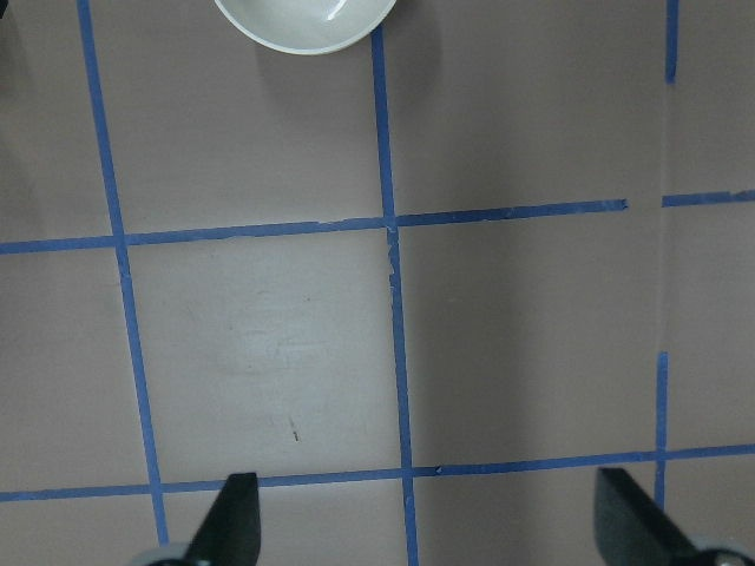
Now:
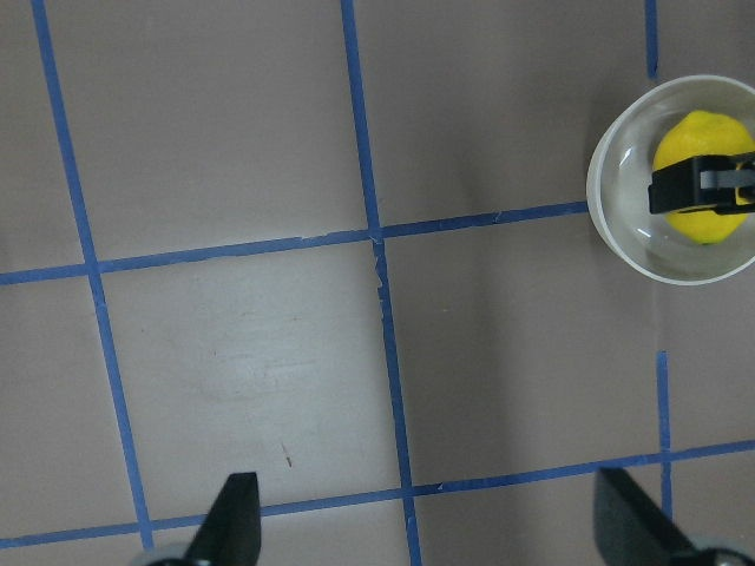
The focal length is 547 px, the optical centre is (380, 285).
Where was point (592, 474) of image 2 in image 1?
[591, 470]
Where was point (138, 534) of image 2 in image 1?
[149, 496]
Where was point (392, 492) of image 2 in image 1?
[392, 471]
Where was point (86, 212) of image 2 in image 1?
[116, 187]
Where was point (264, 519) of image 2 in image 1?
[269, 489]
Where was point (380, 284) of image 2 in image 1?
[392, 271]
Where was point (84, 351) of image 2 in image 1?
[108, 319]
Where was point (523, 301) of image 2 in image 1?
[530, 295]
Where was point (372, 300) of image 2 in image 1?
[383, 286]
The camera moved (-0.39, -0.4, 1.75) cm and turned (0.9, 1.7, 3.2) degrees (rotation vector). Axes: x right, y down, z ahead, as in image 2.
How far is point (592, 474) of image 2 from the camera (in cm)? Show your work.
Same point in image 1: (591, 470)
Lens distortion: small
With the camera's turn undone = (591, 470) rotated by (-0.9, -1.7, -3.2) degrees = (584, 466)
Shift in x = 584 - 592 = -8 px, too small to triangulate
Estimated depth ~ 50.5 cm
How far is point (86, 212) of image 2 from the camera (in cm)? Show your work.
Same point in image 1: (116, 187)
Lens distortion: small
With the camera's turn undone = (116, 187) rotated by (-0.9, -1.7, -3.2) degrees = (91, 210)
Shift in x = 91 - 86 = 5 px, too small to triangulate
Estimated depth ~ 45.1 cm
